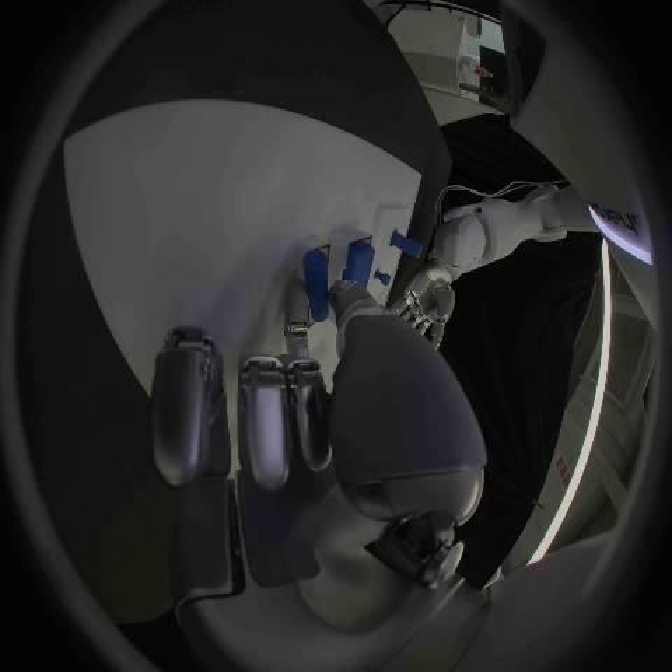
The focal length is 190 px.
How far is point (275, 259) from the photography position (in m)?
0.111

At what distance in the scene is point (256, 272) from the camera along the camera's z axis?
10.4 cm

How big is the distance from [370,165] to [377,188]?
27 mm

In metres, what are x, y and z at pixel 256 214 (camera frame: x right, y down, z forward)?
(-0.040, -0.051, 0.088)

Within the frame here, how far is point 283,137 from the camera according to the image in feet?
0.252

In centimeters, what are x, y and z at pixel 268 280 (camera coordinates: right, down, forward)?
(-4.0, -2.8, 11.4)

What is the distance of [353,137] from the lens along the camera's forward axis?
0.113m

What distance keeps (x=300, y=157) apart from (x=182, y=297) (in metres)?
0.088

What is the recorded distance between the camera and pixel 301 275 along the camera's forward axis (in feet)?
0.450

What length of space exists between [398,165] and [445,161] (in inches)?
14.47

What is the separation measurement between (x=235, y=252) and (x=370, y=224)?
0.149 m

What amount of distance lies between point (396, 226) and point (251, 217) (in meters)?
0.221

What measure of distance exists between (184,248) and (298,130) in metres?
0.079

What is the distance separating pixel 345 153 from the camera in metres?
0.115

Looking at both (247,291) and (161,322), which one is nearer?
(161,322)

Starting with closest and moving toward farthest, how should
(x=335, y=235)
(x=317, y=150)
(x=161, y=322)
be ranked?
(x=161, y=322) → (x=317, y=150) → (x=335, y=235)

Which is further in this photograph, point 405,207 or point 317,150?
point 405,207

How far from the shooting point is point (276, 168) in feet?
0.274

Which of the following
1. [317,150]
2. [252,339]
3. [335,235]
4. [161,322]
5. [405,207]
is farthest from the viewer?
[405,207]

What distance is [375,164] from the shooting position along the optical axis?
0.149 m

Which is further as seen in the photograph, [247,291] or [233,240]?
[247,291]

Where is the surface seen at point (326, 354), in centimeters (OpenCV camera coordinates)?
(-0.6, 2.0, 23.5)

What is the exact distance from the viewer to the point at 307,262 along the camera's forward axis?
11.6 centimetres
